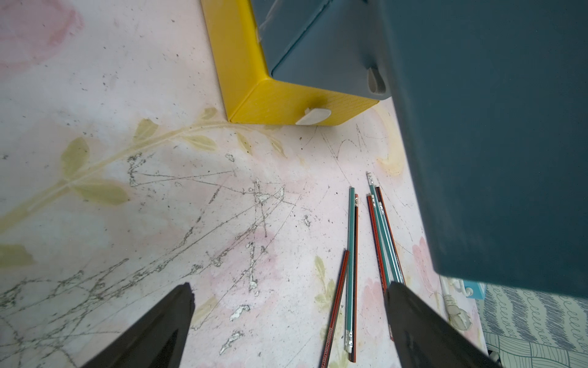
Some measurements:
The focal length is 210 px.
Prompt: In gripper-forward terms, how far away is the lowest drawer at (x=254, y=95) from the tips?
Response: 12.0 cm

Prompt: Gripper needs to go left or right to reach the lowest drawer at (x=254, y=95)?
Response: left

